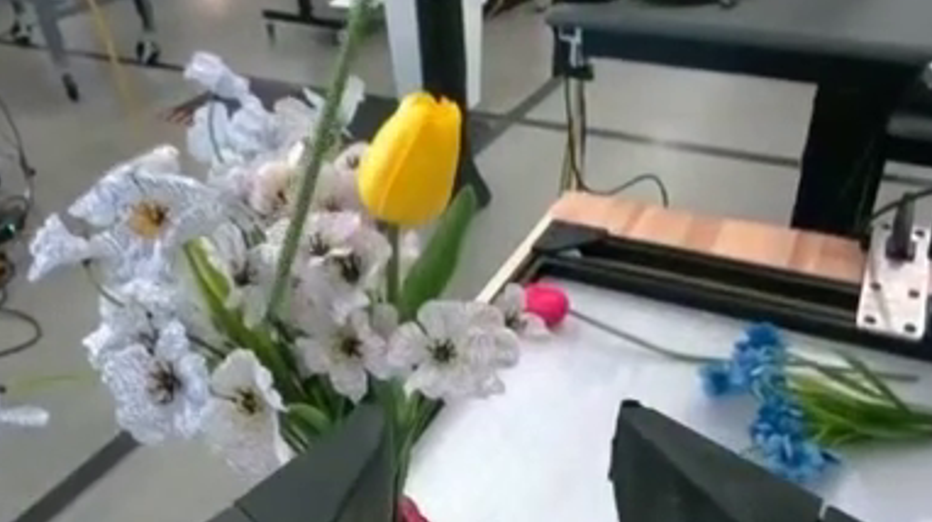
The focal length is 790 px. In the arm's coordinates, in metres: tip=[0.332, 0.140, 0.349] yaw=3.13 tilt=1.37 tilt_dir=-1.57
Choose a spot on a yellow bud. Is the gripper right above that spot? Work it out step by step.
Yellow bud: at (408, 162)
Where the gripper would land: below the picture
Offset right in the picture ≈ -0.021 m
Offset up in the picture ≈ 0.166 m
Picture right, in the arm's axes = (cos(yaw), sin(yaw)) = (cos(3.13), sin(3.13)) = (-1.000, 0.012)
Picture up, in the arm's axes = (-sin(yaw), cos(yaw)) = (-0.012, -1.000)
Move = offset right · picture right + offset up · picture up = -0.021 · (-1.000, 0.012) + 0.166 · (-0.012, -1.000) = (0.019, -0.166) m
Target = tip + move = (0.332, 0.140) + (0.019, -0.166) = (0.351, -0.026) m
Distance to move = √(0.019² + (-0.166)²) = 0.167 m
Lined up (within 0.02 m)? 0.167 ≥ 0.02, so no
